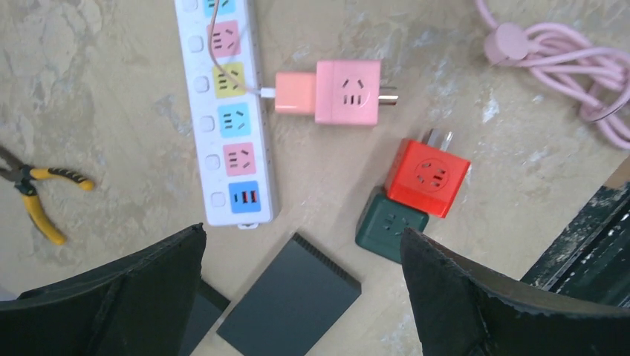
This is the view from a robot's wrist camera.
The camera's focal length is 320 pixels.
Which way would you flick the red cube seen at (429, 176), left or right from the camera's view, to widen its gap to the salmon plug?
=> Right.
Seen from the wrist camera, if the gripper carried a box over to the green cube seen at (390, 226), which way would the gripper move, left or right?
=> Right.
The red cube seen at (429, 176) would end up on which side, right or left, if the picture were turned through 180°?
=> Left.
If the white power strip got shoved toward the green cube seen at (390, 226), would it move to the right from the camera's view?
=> Yes.
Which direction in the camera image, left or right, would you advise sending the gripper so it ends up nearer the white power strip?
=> Left.
